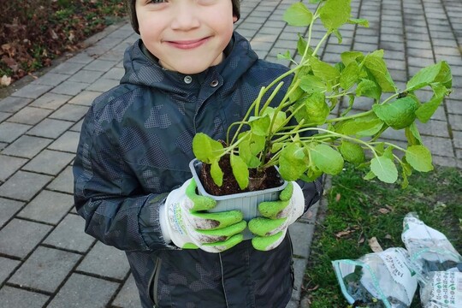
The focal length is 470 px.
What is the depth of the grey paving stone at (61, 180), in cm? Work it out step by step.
Edge pixels: (69, 166), (69, 193)
Real span ≈ 17.2 cm
Span in pixels = 193 - 166 = 27 px
Distance from the camera = focal length × real span / span in pixels = 470 × 17.2 / 27 = 299.4 cm
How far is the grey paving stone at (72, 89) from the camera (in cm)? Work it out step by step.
Edge pixels: (51, 91), (88, 84)
Real span ≈ 34.1 cm
Span in pixels = √((88 - 51)² + (91 - 84)²) = 38 px
Distance from the camera = focal length × real span / span in pixels = 470 × 34.1 / 38 = 421.8 cm
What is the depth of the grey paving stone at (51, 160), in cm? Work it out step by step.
Edge pixels: (23, 169), (74, 154)
Real span ≈ 36.2 cm
Span in pixels = √((74 - 23)² + (169 - 154)²) = 53 px
Distance from the camera = focal length × real span / span in pixels = 470 × 36.2 / 53 = 321.0 cm
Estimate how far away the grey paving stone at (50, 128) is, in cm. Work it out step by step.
Edge pixels: (27, 133), (73, 123)
Real span ≈ 35.7 cm
Span in pixels = √((73 - 27)² + (133 - 123)²) = 47 px
Distance from the camera = focal length × real span / span in pixels = 470 × 35.7 / 47 = 357.0 cm
